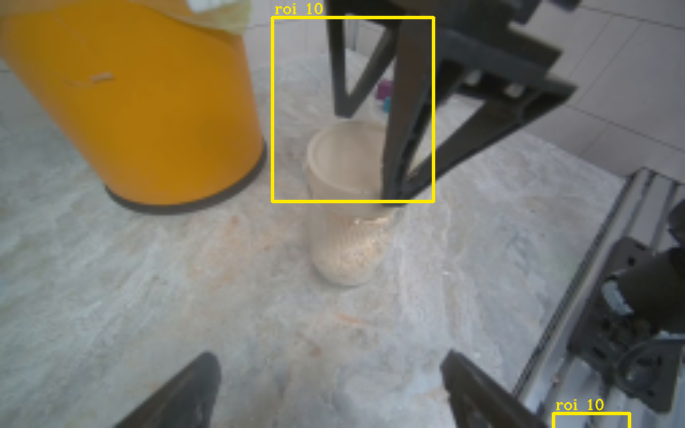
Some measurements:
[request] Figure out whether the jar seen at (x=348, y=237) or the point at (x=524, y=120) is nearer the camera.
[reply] I'd say the point at (x=524, y=120).
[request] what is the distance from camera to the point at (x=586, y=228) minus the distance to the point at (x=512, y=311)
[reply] About 3.1 in.
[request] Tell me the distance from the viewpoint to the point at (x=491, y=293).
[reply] About 10.4 in from the camera.
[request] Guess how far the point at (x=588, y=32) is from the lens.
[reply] Approximately 15.7 in.
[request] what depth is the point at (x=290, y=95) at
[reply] Its depth is about 20.2 in.
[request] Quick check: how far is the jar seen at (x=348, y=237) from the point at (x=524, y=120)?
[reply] About 4.7 in, straight-line.
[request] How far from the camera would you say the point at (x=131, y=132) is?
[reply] Roughly 9.0 in.
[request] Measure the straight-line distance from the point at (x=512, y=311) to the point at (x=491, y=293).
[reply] I get 0.9 in.
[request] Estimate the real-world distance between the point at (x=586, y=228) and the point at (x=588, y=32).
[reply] Somewhere around 12.6 in.
